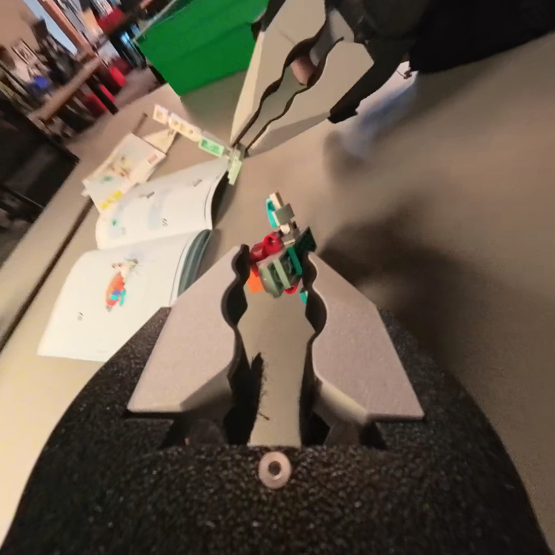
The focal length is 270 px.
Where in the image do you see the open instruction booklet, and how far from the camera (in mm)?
(144, 237), 291 mm

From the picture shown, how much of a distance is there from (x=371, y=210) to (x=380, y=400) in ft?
0.50

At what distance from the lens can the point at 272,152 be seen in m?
0.29

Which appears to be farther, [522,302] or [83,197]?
[83,197]

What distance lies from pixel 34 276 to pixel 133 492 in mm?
445

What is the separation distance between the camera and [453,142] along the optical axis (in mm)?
196

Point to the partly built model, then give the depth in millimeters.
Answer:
(281,262), 132 millimeters

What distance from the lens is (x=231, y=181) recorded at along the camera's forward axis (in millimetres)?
176

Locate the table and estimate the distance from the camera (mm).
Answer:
[438, 237], 162 mm

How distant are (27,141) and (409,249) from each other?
232.6 centimetres

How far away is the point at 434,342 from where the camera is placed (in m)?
0.13

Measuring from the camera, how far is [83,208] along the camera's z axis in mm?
430

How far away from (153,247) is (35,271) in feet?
0.82

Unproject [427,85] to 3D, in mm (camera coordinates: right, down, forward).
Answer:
(130, -167, 241)

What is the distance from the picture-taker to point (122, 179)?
0.41 metres

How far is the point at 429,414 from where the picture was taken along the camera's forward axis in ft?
0.21

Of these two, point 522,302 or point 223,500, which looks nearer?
point 223,500

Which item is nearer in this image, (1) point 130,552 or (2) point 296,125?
(1) point 130,552

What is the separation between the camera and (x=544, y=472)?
9.8 cm

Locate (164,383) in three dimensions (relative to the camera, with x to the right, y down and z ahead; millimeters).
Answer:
(-29, 27, 68)
